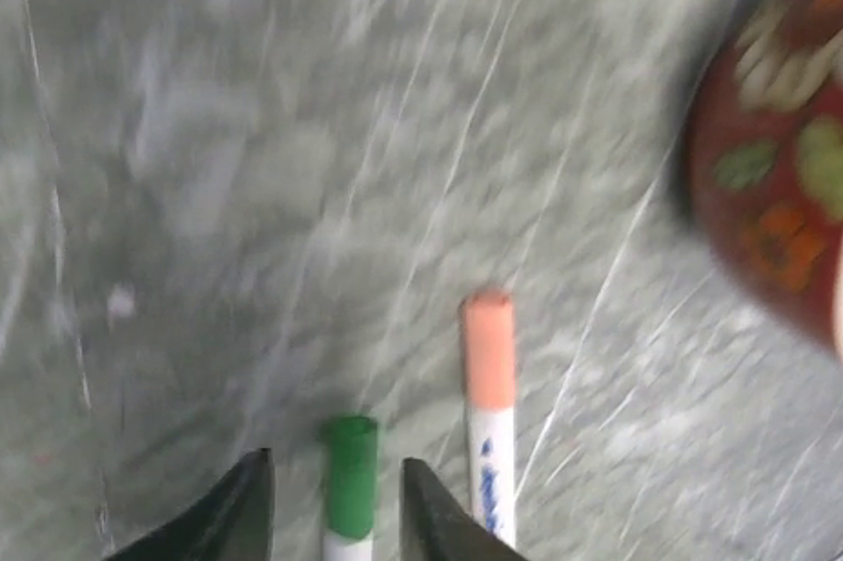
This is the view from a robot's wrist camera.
> If this photo were rotated 90 degrees clockwise, would the green cap located at column 352, row 436 be below or above the tiny pinkish cap located at column 488, row 314?
Above
> If you number the objects in this photo along a horizontal line so that the tiny pinkish cap located at column 488, row 314 gets a smaller number than the green cap located at column 352, row 436, do you start counting from the right or left?
Right
